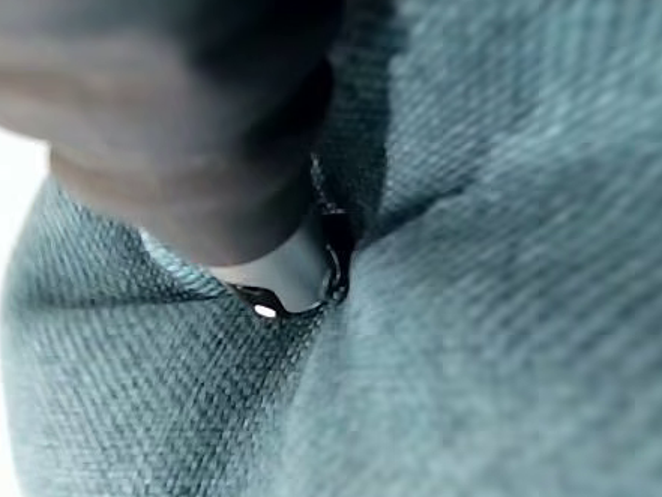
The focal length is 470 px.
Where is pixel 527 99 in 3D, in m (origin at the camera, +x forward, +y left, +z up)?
(0.066, -0.027, 0.021)

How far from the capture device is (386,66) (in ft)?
0.248

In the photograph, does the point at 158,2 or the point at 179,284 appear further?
the point at 179,284

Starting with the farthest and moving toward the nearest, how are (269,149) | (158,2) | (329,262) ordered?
(329,262) → (269,149) → (158,2)

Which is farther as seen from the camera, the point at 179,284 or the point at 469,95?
the point at 179,284

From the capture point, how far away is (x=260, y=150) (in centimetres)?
6.5

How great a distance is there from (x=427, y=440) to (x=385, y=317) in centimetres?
2.0

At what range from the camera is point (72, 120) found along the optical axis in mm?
61

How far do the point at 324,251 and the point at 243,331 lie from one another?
0.024 m

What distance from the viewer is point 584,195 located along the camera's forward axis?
0.061 metres

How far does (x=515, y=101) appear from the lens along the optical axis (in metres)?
0.067

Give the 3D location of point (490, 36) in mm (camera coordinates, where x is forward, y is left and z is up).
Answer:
(67, -23, 30)

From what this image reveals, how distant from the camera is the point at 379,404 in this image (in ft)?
0.224

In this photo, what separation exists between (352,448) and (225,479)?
31 millimetres

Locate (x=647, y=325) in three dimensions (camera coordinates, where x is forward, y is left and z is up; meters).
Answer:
(0.050, -0.033, -0.008)

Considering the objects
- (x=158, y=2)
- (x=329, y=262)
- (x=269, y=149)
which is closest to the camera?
(x=158, y=2)

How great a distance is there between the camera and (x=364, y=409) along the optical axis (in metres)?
0.071

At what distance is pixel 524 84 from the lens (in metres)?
0.066

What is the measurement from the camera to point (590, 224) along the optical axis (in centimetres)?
5.9

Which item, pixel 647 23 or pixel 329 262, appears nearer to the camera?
pixel 647 23

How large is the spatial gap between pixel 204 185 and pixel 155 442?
0.174 ft

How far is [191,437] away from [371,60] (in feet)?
0.246
